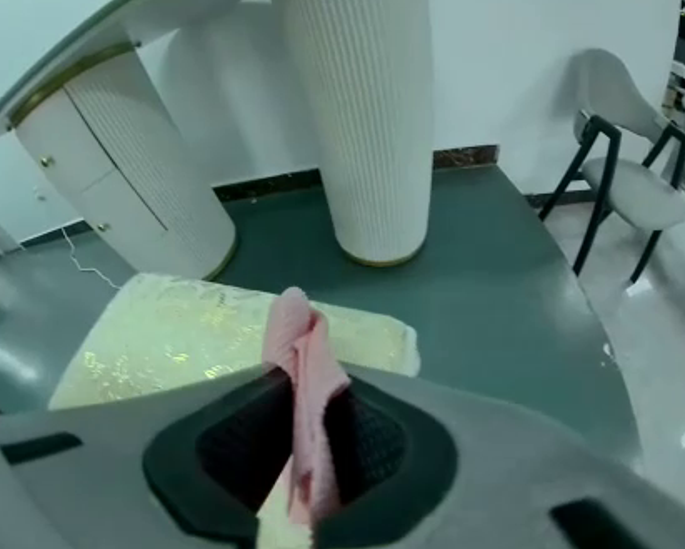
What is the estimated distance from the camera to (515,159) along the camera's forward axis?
944 millimetres

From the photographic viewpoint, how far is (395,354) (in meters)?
0.190

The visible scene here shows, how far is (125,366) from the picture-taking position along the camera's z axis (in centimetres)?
18.7

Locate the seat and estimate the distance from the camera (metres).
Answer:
[185, 337], 0.200 metres

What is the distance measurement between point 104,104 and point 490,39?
1.137 meters

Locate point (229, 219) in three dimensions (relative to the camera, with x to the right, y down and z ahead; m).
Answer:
(-0.430, -0.205, 0.875)

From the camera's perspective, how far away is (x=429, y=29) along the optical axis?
304 mm

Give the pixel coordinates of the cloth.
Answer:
[304, 391]

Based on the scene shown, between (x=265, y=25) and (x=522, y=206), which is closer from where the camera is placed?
(x=265, y=25)

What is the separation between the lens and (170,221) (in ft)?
1.961

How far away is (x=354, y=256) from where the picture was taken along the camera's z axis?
75.2 cm

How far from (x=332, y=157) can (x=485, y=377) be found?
58.7 centimetres

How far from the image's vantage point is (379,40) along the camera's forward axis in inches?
11.33

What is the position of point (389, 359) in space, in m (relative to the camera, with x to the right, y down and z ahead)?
(0.035, 0.063, 0.185)

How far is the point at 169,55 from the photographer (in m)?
0.540

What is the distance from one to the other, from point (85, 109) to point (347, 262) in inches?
31.45

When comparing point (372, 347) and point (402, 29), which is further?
point (402, 29)

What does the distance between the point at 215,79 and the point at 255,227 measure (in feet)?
1.922

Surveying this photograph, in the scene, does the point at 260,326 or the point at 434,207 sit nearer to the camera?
the point at 260,326
